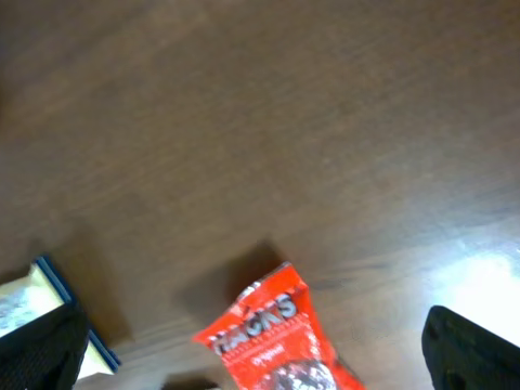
**how far to the snack bag near (272, 346) from gripper tips in each direction
Answer in m. Digits only. Use signs: + is right and up and forward.**
(+0.016, -0.183, +0.158)

